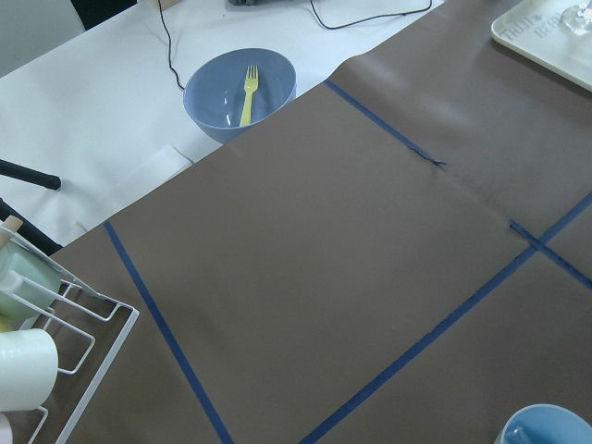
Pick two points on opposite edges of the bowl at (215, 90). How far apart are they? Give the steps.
Actual size ≈ 19.5 cm
Opposite edges: (192, 118), (285, 58)
Size in the image = √((285 − 192)² + (118 − 58)²) = 111 px
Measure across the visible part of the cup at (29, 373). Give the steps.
Actual size ≈ 7.2 cm
Opposite edges: (29, 329), (29, 409)
Size in the image = 409 − 329 = 80 px
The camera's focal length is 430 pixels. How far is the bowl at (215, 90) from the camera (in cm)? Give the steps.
Distance = focal length × actual size ÷ size in the image = 430 × 19.5 ÷ 111 = 75.5 cm
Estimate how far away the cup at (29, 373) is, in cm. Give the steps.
Distance = focal length × actual size ÷ size in the image = 430 × 7.2 ÷ 80 = 38.7 cm
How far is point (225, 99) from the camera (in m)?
0.784
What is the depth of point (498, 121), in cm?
59.9
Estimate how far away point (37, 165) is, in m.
0.841
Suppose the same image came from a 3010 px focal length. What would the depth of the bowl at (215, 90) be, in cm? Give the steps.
Distance = focal length × actual size ÷ size in the image = 3010 × 19.5 ÷ 111 = 528.8 cm
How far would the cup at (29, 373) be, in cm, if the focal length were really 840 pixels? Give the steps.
Distance = focal length × actual size ÷ size in the image = 840 × 7.2 ÷ 80 = 75.6 cm
